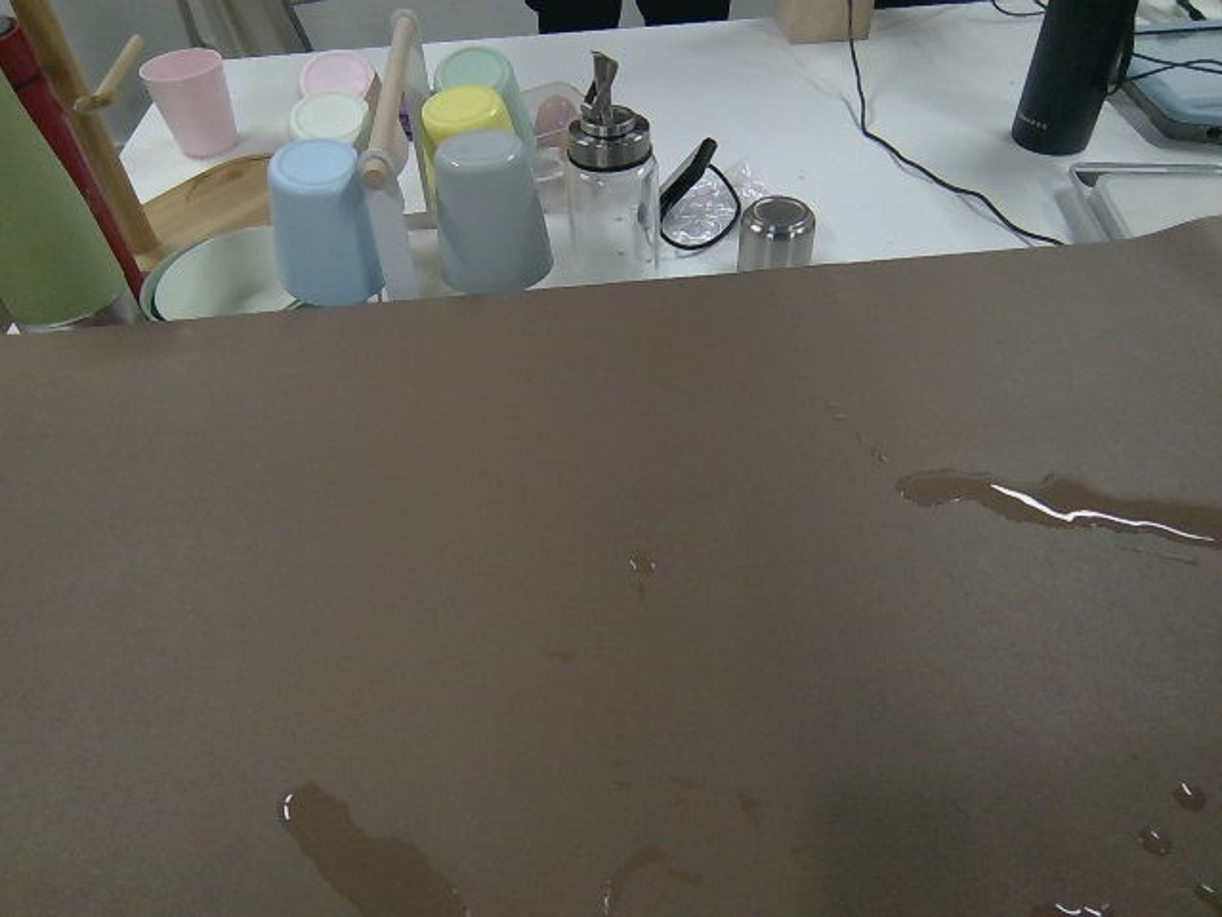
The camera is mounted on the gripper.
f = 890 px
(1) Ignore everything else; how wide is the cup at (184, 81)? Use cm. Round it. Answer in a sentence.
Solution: From the image, the width of the cup at (184, 81) is estimated at 7 centimetres.
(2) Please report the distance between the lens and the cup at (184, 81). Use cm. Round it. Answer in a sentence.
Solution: Relative to the camera, the cup at (184, 81) sits at a depth of 83 centimetres.
